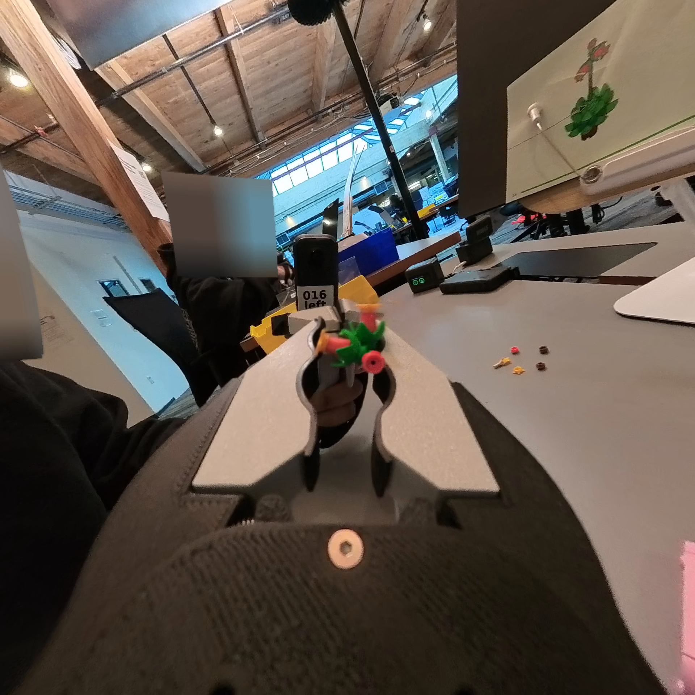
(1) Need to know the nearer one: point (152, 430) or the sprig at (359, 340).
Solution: sprig at (359, 340)
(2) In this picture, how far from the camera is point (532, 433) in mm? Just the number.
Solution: 213
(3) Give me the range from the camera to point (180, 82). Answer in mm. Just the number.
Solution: 3579
